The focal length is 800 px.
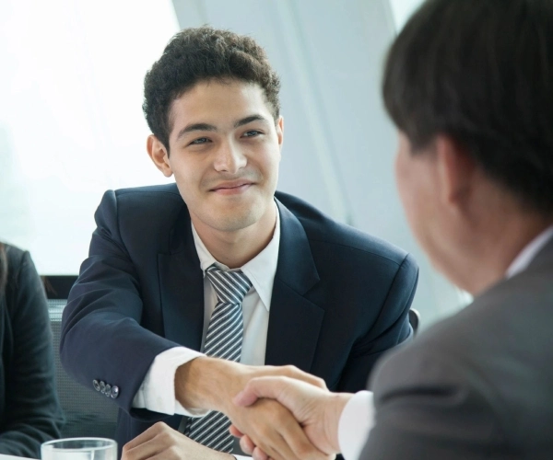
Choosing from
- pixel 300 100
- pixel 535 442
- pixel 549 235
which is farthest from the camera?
pixel 300 100

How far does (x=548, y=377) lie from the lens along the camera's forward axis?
2.25 ft

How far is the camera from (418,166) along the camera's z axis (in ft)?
2.89

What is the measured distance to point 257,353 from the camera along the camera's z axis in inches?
85.6

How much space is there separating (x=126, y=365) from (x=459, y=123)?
1238 mm

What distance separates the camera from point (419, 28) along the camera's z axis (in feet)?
2.78

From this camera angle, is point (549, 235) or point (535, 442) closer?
point (535, 442)

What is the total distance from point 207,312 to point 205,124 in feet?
1.70

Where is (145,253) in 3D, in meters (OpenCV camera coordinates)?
(-0.38, 0.07, 2.29)

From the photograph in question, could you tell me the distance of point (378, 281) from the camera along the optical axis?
222 centimetres

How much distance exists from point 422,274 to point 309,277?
1.63 metres

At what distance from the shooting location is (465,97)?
0.80 m

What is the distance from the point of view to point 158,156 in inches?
96.5

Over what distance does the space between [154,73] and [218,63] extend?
0.80 ft

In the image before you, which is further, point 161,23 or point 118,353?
point 161,23

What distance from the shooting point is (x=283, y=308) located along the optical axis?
2170 millimetres

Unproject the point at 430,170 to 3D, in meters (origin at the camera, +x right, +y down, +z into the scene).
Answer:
(0.17, -0.06, 0.87)

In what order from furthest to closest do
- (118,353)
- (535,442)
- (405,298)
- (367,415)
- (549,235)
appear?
(405,298), (118,353), (367,415), (549,235), (535,442)

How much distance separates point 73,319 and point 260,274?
20.5 inches

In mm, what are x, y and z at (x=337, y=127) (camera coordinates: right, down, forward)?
(284, -476, 3695)

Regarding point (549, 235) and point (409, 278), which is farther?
point (409, 278)

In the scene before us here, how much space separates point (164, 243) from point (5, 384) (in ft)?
2.00

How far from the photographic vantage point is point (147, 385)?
183cm
